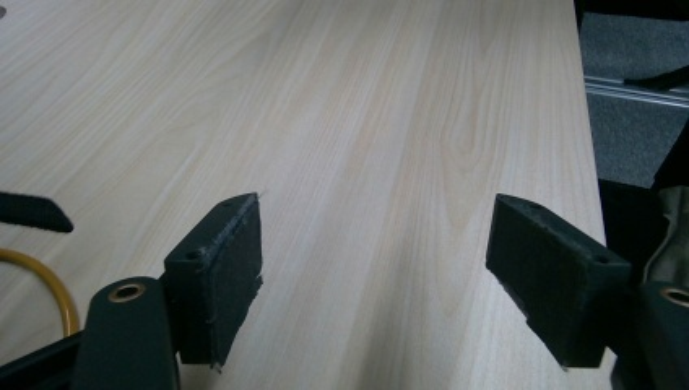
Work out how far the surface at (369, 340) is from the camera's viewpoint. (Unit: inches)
about 5.8 in
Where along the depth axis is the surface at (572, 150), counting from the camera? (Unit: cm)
about 20.2 cm
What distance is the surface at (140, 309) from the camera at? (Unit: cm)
about 6.1 cm
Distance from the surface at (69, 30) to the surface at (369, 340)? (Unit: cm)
about 35.8 cm
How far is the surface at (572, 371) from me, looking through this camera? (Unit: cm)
about 13.3 cm
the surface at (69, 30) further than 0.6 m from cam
no
